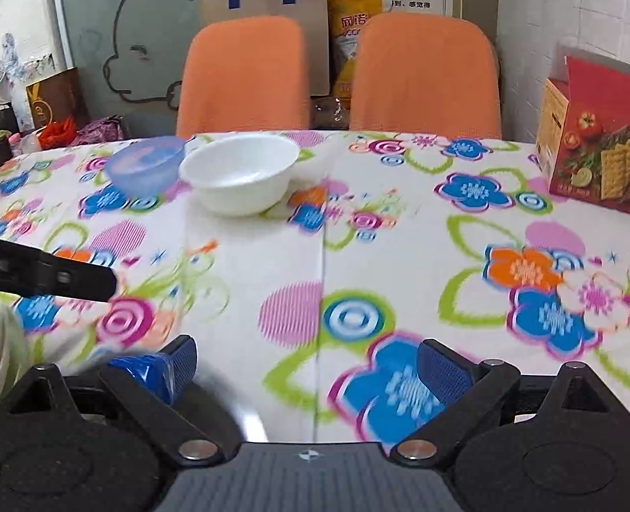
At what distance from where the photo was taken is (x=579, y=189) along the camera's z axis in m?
0.35

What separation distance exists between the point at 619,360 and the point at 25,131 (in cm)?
251.7

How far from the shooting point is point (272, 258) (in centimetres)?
30.7

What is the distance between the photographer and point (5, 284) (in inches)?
4.48

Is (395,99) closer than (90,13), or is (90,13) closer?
(395,99)

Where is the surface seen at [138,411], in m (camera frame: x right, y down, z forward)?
(-0.035, 0.032, 0.065)

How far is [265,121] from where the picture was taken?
0.90m

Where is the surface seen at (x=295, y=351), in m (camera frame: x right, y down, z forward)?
(-0.012, 0.061, 0.234)

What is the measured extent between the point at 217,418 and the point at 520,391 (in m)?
0.17

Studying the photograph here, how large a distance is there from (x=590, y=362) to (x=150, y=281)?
13.56 inches

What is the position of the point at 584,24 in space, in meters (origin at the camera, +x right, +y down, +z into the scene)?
(0.568, -0.481, 0.517)

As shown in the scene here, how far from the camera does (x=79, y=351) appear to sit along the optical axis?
234 millimetres

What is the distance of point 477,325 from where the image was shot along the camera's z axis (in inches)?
9.43

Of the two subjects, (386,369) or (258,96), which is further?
(258,96)

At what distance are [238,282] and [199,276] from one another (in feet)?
0.12

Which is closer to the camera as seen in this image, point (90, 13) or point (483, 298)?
point (483, 298)

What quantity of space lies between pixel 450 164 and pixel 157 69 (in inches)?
59.04

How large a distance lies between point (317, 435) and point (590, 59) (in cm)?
46.4

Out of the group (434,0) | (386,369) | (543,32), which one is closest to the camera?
(386,369)

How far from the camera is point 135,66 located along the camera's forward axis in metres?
1.41

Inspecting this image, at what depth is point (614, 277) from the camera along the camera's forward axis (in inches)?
10.14

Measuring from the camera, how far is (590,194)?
0.34 metres

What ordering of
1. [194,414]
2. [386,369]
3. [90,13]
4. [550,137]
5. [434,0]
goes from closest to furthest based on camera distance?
[194,414], [386,369], [550,137], [434,0], [90,13]
